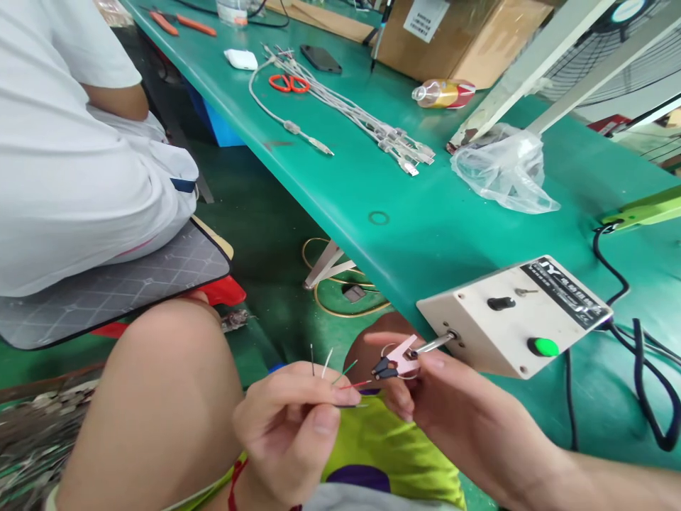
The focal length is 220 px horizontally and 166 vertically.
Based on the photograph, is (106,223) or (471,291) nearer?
(471,291)

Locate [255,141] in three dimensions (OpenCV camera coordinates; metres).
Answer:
(-0.130, -0.230, 0.333)

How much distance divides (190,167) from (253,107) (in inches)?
7.34

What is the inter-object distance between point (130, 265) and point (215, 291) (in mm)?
355

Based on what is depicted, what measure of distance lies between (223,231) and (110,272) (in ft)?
2.653

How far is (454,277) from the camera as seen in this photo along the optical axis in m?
0.274

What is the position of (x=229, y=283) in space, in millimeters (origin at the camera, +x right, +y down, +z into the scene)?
(-419, 139, 829)

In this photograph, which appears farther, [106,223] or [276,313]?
[276,313]

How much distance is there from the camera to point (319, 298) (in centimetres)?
102.3

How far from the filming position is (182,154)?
15.71 inches

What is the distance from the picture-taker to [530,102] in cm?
79.0

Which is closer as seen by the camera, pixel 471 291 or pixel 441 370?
pixel 441 370

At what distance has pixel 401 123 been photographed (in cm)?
59.4

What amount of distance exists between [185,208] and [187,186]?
60mm

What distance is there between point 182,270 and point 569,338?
1.904ft

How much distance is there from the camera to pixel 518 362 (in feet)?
0.555

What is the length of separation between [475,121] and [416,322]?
19.32 inches

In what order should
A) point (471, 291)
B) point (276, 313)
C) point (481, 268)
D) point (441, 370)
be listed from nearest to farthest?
1. point (441, 370)
2. point (471, 291)
3. point (481, 268)
4. point (276, 313)

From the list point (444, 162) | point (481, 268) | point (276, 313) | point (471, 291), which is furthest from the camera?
point (276, 313)

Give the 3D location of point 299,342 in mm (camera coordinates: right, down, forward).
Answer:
(-167, 477, 911)

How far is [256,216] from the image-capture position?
1.165m

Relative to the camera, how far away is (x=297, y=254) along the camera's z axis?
110.2 centimetres

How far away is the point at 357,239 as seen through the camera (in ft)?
0.906
